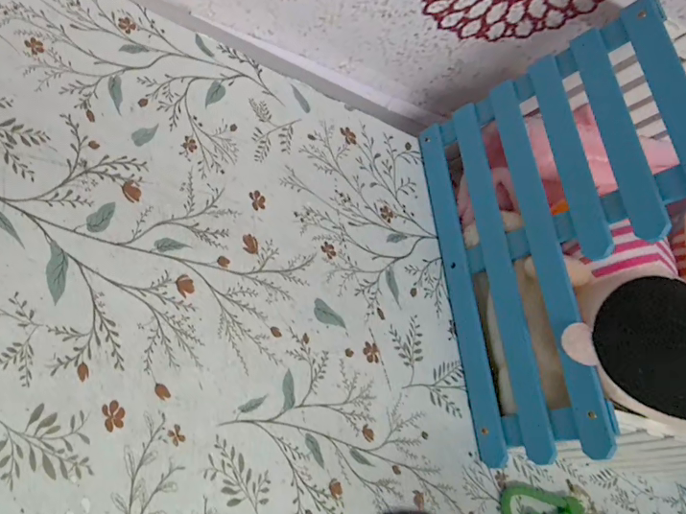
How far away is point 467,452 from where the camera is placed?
611 millimetres

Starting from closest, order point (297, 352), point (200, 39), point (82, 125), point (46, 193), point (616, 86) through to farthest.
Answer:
point (46, 193)
point (82, 125)
point (297, 352)
point (200, 39)
point (616, 86)

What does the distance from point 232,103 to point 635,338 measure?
338 millimetres

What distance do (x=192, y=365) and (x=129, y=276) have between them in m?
0.07

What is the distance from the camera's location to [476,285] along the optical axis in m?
0.66

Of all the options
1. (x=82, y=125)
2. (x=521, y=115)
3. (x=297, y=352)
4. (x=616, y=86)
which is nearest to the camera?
(x=82, y=125)

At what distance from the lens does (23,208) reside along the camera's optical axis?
0.39m

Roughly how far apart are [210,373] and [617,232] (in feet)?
1.11

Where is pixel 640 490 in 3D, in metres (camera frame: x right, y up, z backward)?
(0.248, -0.195, -0.753)

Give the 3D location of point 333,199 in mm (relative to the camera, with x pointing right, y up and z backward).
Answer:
(-13, 48, -604)

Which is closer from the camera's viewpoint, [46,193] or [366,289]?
[46,193]

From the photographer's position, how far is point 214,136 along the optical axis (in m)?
0.53

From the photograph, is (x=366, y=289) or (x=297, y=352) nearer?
(x=297, y=352)

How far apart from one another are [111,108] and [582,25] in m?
0.45

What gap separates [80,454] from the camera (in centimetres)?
37.0

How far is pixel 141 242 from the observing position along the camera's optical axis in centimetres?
44.9

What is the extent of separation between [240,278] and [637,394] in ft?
0.94

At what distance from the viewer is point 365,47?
673mm

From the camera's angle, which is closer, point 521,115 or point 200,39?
point 200,39

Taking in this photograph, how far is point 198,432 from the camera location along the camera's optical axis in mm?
435

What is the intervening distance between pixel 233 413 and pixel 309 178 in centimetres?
21.8

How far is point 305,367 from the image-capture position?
0.52 meters

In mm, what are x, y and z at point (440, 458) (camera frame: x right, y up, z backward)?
(65, -147, -587)
